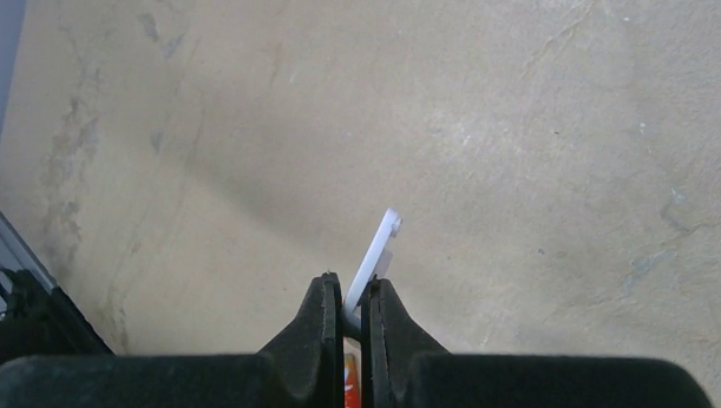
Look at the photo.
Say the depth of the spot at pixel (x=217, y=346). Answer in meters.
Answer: ~0.34 m.
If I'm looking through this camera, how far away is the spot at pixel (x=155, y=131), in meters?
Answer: ~0.39 m.
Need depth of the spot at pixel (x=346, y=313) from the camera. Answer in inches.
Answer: ~4 in.
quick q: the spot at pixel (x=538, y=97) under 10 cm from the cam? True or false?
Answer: False.
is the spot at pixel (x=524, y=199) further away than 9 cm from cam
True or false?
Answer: True.
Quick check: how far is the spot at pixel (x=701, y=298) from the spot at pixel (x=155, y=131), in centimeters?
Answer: ~36 cm.
